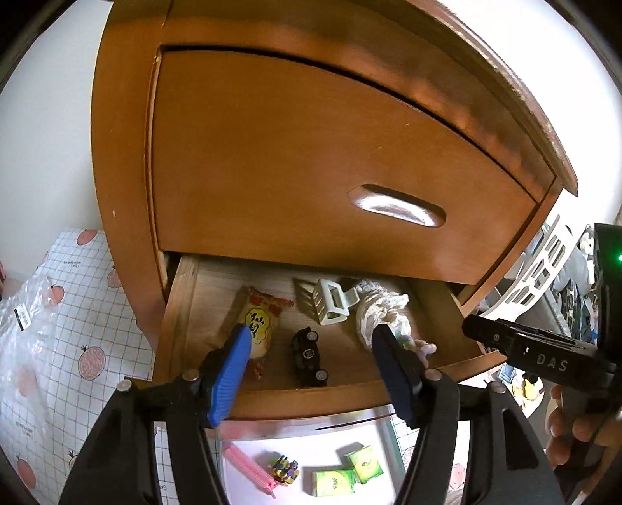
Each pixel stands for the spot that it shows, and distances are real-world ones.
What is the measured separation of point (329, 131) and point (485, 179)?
5.93 inches

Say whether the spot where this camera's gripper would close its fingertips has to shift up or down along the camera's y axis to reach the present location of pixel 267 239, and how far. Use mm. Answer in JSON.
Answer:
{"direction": "up", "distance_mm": 56}

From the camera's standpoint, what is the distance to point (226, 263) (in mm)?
304

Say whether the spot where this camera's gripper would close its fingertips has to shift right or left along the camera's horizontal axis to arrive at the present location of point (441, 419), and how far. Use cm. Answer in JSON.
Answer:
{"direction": "right", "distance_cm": 4.0}

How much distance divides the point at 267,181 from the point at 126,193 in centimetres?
10.0

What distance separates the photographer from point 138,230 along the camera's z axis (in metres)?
0.143

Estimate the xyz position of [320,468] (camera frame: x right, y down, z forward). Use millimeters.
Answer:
(17, 327, 286)

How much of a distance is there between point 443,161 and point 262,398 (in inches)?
7.92

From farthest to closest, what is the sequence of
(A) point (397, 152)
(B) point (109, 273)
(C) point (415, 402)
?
(B) point (109, 273)
(A) point (397, 152)
(C) point (415, 402)

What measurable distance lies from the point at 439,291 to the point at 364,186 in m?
0.250

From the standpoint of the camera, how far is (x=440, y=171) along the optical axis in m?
0.154

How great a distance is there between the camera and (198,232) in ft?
0.534

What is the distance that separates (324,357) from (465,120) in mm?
267

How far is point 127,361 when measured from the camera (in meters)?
0.308

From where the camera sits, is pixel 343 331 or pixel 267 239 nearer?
pixel 267 239

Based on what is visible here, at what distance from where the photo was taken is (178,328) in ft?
0.595

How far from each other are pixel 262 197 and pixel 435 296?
0.996 ft

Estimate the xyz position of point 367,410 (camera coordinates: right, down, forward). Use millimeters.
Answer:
(37, 92, 129)

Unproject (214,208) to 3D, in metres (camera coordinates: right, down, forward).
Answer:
(-0.065, -0.040, 0.152)

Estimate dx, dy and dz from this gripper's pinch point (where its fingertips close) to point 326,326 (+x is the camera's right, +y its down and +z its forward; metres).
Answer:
(0.021, 0.039, 0.156)

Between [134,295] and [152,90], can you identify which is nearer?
[152,90]

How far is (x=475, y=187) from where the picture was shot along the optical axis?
167 millimetres

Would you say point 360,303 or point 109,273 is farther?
point 109,273

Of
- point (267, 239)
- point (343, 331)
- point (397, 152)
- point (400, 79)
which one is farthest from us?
point (343, 331)

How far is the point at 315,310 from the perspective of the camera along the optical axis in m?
0.301

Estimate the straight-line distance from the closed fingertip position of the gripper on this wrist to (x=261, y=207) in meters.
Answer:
0.087

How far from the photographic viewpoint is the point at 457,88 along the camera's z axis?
103 mm
